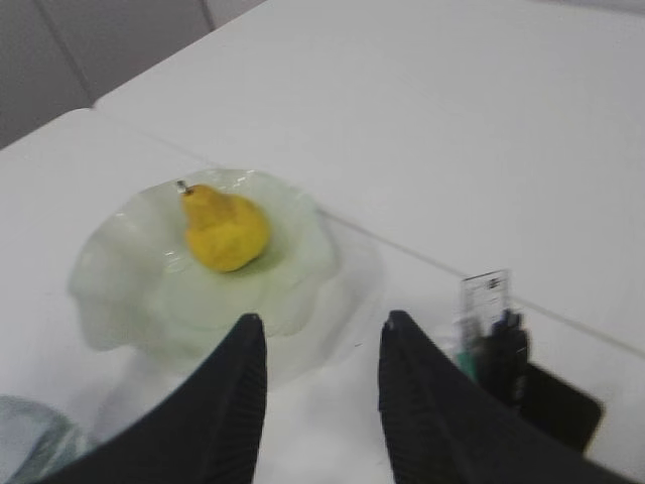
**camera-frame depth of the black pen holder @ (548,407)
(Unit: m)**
0.237 m

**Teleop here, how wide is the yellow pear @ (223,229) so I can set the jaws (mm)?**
72 mm

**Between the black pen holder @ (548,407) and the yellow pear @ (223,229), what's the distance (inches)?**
11.0 in

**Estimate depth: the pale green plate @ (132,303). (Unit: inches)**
17.2 in

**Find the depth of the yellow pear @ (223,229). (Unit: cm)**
42.3 cm

